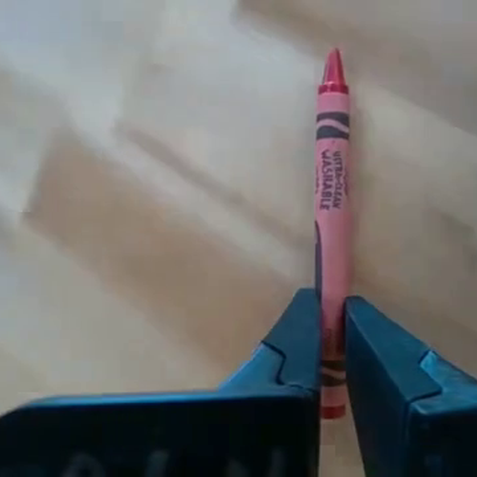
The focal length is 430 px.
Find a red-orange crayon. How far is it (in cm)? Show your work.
Position in the image: (329, 172)
Opposite edges: (333, 49), (333, 418)
Size in the image = 418 - 49 = 369 px
Actual size ≈ 9.6 cm
Distance from the camera = focal length · actual size / size in the image = 430 · 9.6 / 369 = 11.2 cm
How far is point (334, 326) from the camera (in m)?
0.102
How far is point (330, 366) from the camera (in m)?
0.105
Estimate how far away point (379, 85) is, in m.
0.109
